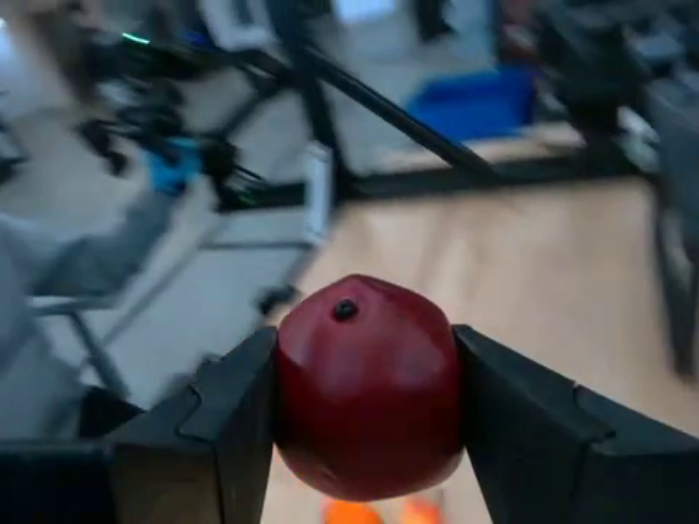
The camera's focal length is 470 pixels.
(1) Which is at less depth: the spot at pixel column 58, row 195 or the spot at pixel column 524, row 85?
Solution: the spot at pixel column 524, row 85
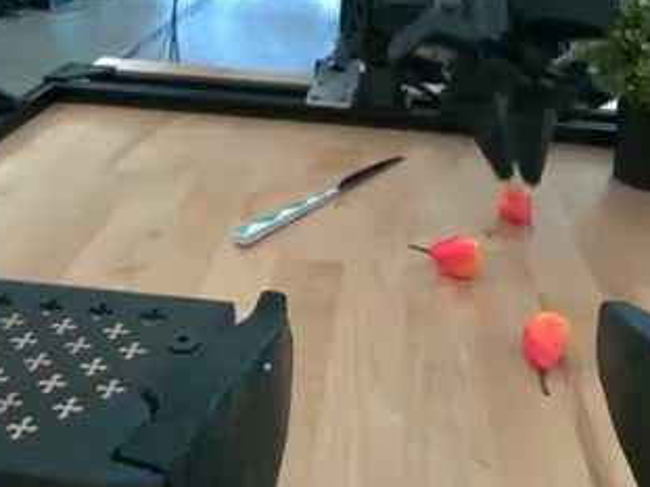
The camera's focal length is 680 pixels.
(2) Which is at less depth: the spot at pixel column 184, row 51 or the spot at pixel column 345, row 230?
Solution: the spot at pixel column 345, row 230
